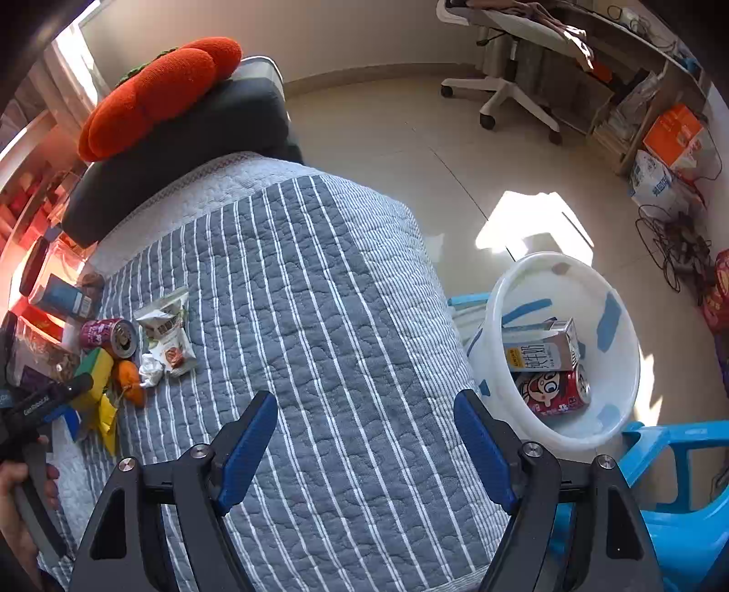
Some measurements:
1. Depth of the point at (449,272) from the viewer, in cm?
approx. 59.3 cm
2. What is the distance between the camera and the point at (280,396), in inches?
approx. 9.3 in
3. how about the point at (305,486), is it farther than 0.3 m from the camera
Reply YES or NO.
NO
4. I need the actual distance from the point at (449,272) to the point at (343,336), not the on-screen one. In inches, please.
approx. 16.3 in
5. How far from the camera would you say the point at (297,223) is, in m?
approx. 0.308 m
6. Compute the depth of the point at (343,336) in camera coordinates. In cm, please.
approx. 25.2 cm
